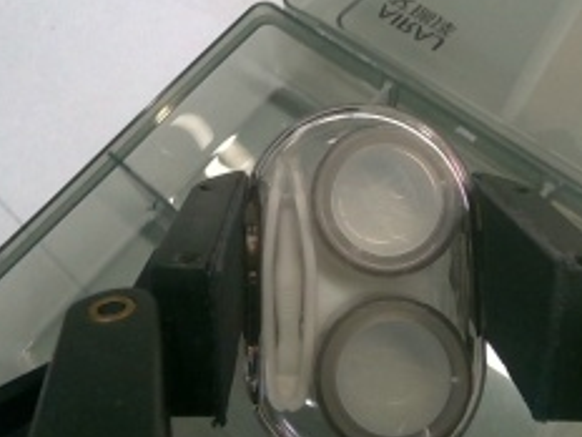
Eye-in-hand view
<question>How far does the spot at [191, 362] sit from the smoky translucent box at pixel [154, 202] in m? Return JSON.</question>
<answer>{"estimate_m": 0.121}</answer>
